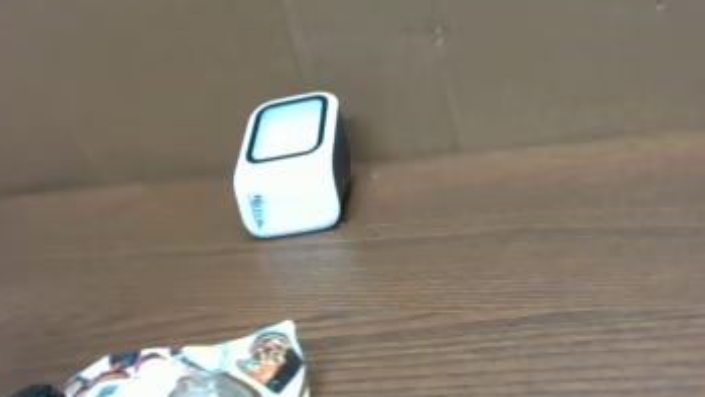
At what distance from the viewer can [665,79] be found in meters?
0.546

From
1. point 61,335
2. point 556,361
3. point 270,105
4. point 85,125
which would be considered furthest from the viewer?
point 85,125

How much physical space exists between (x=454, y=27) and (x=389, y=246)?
0.717 ft

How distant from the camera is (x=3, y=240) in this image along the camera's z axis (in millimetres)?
754

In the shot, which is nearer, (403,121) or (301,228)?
(301,228)

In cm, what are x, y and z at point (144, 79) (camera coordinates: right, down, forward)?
(-23.4, -13.5, 74.9)

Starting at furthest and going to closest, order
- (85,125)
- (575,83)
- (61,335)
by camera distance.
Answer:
(85,125) > (575,83) > (61,335)

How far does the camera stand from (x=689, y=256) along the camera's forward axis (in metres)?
0.403

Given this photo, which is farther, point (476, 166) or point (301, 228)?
point (476, 166)

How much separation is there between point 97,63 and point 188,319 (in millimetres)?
399

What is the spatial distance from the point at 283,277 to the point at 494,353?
7.79 inches

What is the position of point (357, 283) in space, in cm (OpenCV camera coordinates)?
(0.4, 6.2, 48.1)

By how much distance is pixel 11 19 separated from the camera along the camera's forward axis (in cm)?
77.9

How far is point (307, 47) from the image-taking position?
655 mm

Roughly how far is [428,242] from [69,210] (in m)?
0.482

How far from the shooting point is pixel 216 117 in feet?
2.424

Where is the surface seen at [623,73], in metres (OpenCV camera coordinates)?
(0.238, -0.110, 0.557)

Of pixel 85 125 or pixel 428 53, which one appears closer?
pixel 428 53

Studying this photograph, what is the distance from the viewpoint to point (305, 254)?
540mm

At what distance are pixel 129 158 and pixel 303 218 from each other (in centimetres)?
34.8

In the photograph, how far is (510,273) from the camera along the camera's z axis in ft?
1.443

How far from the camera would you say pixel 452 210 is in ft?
1.776

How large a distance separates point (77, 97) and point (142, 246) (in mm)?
267
